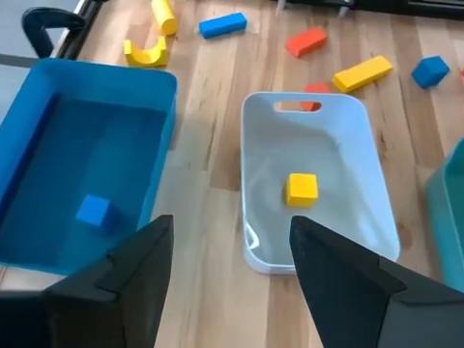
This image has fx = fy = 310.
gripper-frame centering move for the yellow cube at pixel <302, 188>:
0.095 m to the right, then 0.079 m down
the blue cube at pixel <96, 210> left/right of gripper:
Left
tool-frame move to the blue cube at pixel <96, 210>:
0.134 m to the left, then 0.095 m down, then 0.211 m forward
